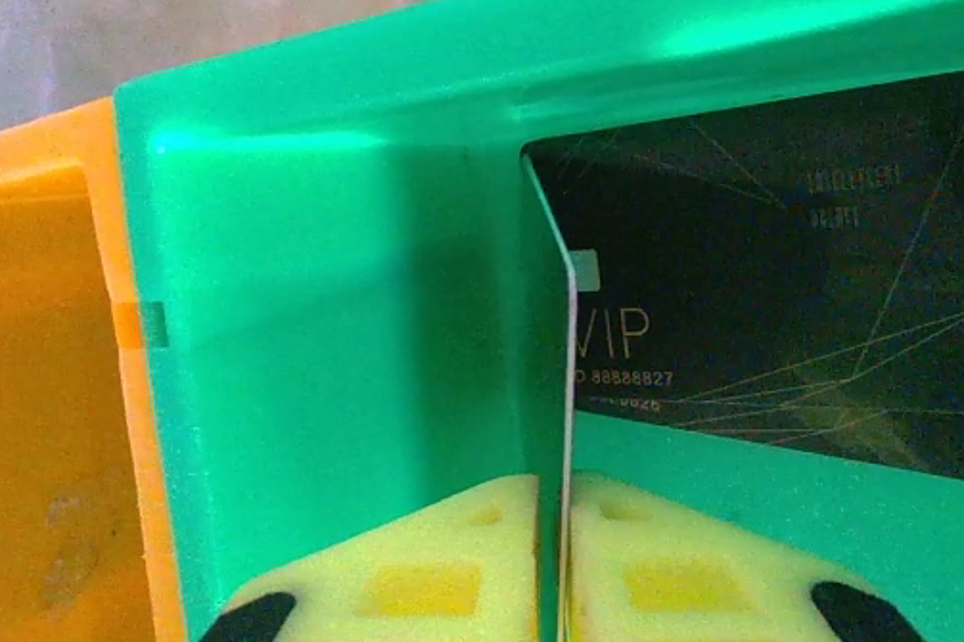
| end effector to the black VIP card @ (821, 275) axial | 4 cm |
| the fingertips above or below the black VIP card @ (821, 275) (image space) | below |
